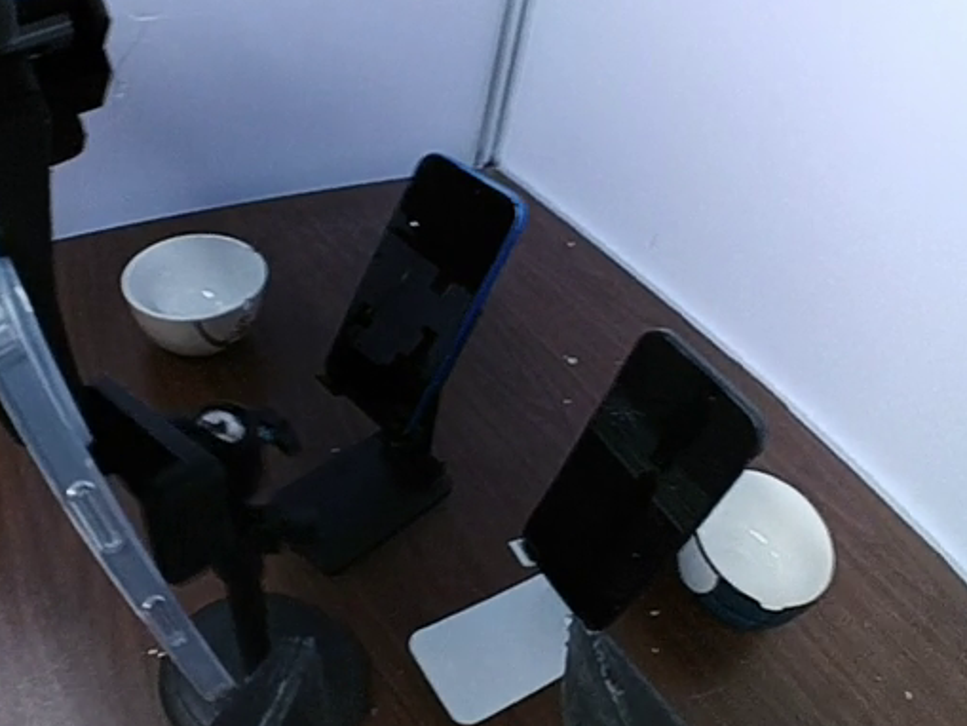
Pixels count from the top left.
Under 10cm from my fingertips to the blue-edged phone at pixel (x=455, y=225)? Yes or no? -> no
